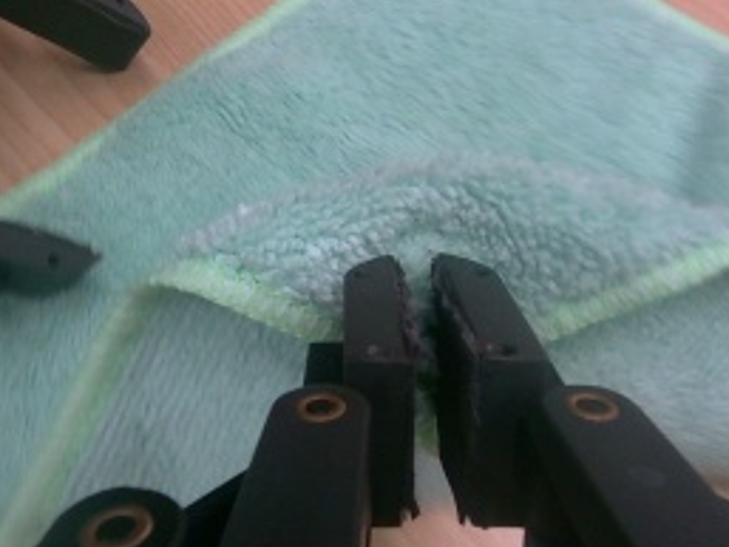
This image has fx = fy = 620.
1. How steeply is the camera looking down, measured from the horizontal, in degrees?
66
